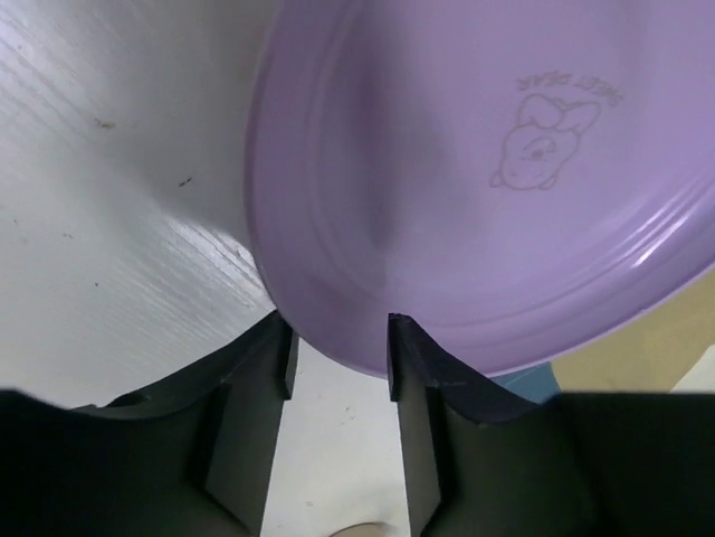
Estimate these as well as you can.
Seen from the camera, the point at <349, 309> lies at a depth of 0.154m.
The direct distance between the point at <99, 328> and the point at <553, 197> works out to 0.164m.
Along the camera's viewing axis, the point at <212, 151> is 0.117m out.
